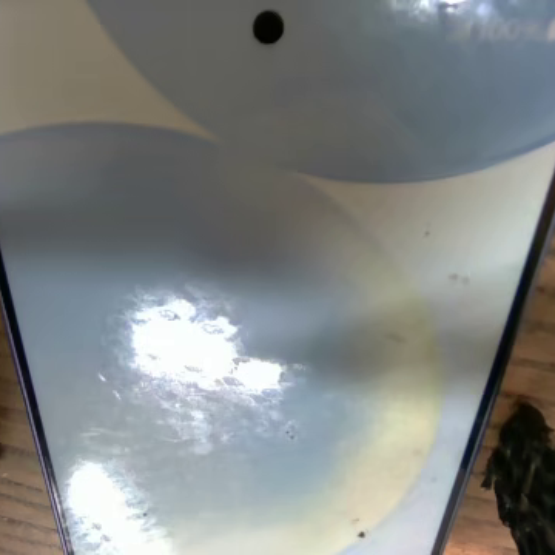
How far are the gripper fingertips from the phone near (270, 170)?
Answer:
5.6 centimeters.
